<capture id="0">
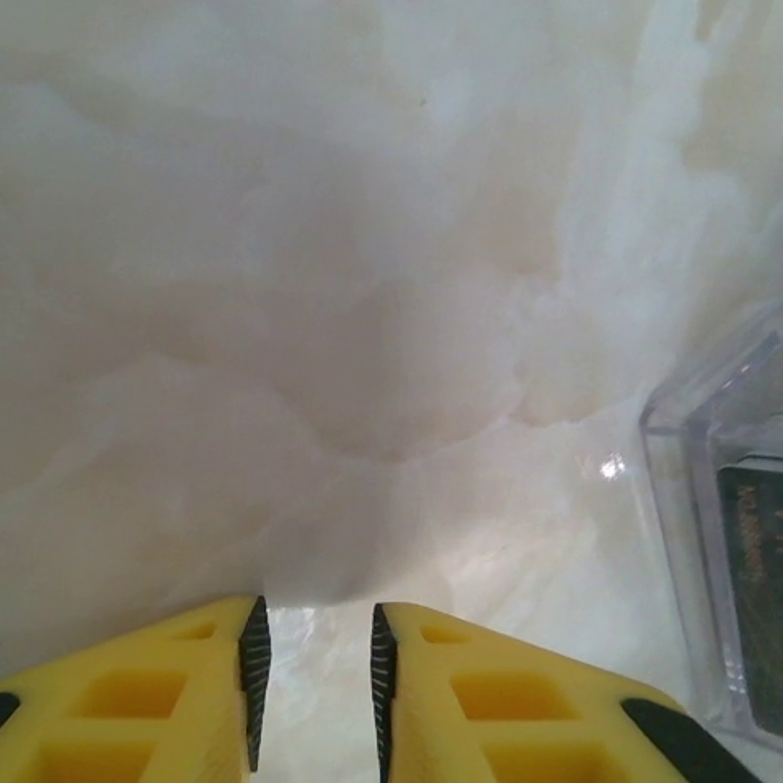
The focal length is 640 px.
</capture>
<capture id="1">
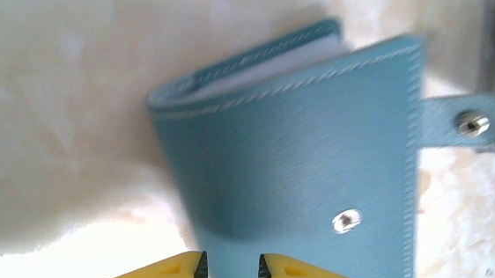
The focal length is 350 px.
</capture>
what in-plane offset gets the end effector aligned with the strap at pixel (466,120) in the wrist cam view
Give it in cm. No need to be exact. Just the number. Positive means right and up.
(+9, +2)
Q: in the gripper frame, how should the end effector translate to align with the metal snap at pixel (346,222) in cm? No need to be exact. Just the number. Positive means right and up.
(+3, +0)
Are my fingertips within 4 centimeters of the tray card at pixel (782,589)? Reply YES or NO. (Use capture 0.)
NO
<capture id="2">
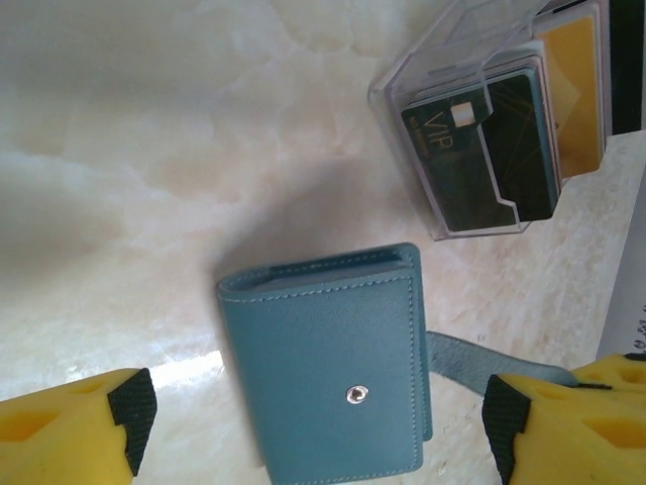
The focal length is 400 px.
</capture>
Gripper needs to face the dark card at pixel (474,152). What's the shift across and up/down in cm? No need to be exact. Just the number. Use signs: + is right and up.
(+7, +3)
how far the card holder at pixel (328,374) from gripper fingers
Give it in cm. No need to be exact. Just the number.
6
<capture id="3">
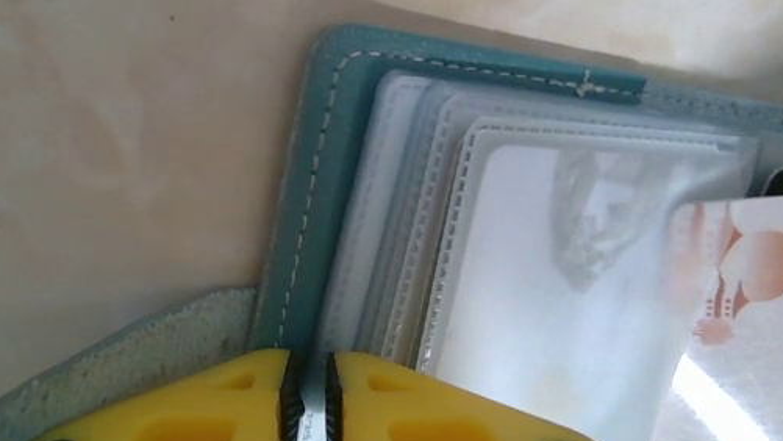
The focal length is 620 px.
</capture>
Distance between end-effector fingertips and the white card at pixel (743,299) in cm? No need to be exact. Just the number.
7
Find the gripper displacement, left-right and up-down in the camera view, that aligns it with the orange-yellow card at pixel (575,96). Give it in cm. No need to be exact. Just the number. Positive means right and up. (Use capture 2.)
(+12, +5)
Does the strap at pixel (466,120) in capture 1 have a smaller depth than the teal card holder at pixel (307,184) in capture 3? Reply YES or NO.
NO
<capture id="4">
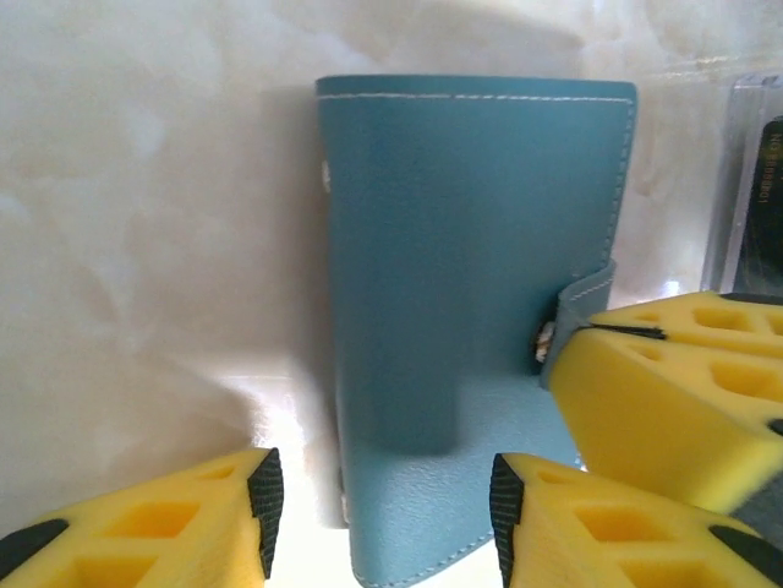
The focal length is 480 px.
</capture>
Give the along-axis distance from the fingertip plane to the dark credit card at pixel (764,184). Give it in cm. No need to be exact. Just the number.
11
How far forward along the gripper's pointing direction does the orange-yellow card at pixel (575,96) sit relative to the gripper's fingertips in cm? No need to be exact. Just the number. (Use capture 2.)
13
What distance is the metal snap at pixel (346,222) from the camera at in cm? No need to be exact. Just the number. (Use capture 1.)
11
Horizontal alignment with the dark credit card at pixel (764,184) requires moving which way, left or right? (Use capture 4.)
right
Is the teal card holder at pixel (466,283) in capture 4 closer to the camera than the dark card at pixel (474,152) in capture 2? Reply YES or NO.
YES
